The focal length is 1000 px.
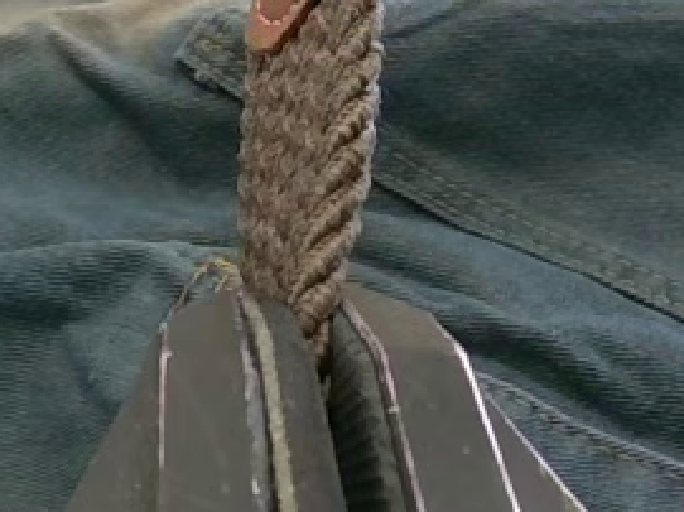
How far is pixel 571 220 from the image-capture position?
246mm

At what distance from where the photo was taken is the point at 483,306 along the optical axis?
0.697 ft

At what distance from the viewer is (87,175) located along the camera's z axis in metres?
0.25

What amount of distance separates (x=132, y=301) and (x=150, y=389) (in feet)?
0.46

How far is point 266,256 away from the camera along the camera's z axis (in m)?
0.10

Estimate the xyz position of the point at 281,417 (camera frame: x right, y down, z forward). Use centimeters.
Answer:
(-0.4, 1.1, 6.9)

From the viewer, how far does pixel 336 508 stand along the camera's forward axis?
63 millimetres

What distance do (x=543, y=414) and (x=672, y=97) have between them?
116 mm

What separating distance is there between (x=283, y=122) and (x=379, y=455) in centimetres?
4.3

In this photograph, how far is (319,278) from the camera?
3.33 inches

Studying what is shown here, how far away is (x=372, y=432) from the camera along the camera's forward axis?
0.227 feet

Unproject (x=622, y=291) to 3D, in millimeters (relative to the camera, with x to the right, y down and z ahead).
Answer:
(60, 8, 224)

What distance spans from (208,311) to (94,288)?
0.14m

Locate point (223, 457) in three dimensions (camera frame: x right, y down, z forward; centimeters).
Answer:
(-0.8, 1.3, 6.5)

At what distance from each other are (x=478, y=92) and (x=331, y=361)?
0.20 m

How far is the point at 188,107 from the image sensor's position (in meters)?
0.26

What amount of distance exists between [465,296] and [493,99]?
69mm

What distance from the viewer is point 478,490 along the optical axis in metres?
0.07
